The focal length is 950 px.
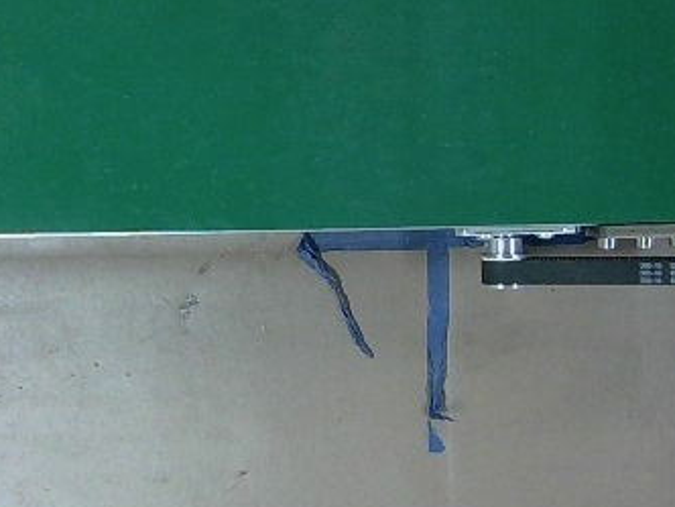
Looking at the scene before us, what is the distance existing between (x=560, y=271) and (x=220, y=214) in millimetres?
140

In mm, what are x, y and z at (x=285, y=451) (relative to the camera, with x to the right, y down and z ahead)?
(-25, 94, 451)

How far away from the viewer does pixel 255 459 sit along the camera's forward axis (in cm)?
45.2

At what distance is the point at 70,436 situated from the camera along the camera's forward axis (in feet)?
1.488

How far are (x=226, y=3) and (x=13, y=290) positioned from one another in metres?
0.178

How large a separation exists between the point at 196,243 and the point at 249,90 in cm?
10.1

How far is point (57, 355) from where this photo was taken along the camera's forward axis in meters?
0.451

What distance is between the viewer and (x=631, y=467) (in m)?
0.448

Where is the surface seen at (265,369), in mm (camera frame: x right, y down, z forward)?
(-34, 55, 449)

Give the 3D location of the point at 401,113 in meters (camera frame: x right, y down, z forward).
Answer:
(0.025, -0.055, 0.371)

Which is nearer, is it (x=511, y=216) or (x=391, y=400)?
(x=511, y=216)

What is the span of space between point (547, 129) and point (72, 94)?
7.38 inches

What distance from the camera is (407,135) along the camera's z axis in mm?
371

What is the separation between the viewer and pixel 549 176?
37.0cm

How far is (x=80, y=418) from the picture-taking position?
17.83 inches

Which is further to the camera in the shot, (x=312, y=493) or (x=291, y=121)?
(x=312, y=493)

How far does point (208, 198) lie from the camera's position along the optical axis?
0.374 meters

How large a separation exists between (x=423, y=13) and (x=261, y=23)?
0.064 metres

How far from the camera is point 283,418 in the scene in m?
0.451

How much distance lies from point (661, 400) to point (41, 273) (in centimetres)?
29.9
